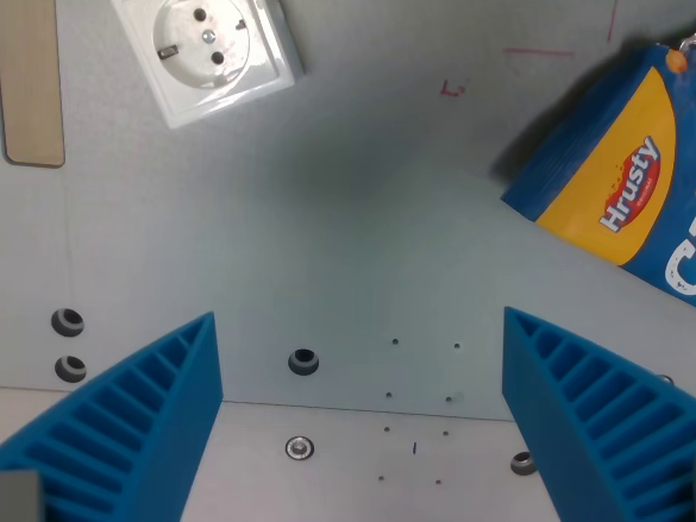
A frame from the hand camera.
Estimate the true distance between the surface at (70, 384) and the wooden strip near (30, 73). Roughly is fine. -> about 187 millimetres
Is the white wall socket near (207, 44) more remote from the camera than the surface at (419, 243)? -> no
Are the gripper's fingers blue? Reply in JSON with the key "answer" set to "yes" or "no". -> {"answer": "yes"}
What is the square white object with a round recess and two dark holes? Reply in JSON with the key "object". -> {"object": "wall socket"}
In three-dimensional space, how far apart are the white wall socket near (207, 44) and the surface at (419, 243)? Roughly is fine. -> about 155 millimetres
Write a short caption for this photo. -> Gripper above a metal work table
